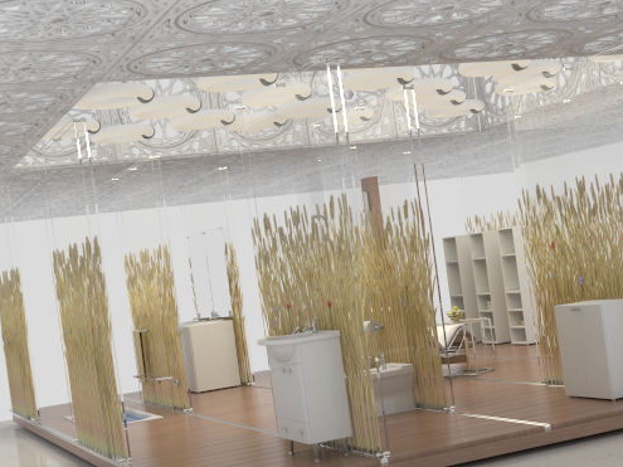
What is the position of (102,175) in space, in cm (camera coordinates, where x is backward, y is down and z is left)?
(-1414, -72, 263)

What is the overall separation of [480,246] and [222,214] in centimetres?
363

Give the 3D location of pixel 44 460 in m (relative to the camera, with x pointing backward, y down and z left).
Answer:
(-10.31, 2.11, 2.48)

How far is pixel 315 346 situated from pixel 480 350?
22.6 feet

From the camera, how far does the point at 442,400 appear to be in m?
8.78

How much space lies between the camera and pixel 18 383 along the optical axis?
12.9 m

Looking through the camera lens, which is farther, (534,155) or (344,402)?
(534,155)

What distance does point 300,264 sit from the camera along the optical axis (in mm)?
7883

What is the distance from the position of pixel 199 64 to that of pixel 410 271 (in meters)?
2.44

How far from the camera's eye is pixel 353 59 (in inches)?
335

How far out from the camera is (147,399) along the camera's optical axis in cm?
1247

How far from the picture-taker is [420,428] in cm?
812

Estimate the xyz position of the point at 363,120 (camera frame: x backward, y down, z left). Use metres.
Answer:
(-9.55, -0.96, -0.44)

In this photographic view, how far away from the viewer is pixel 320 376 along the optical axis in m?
7.32

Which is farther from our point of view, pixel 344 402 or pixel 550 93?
pixel 550 93

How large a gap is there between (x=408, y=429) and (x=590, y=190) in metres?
2.41

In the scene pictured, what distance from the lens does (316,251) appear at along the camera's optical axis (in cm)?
759

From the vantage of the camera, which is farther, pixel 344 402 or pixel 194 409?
pixel 194 409

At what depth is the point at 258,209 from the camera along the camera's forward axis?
8.54 m

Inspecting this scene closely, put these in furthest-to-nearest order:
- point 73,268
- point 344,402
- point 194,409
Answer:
point 194,409, point 73,268, point 344,402

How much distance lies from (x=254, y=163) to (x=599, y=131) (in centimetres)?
266

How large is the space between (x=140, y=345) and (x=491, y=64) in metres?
4.77

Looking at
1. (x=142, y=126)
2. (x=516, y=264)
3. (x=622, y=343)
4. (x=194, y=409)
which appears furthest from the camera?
(x=516, y=264)
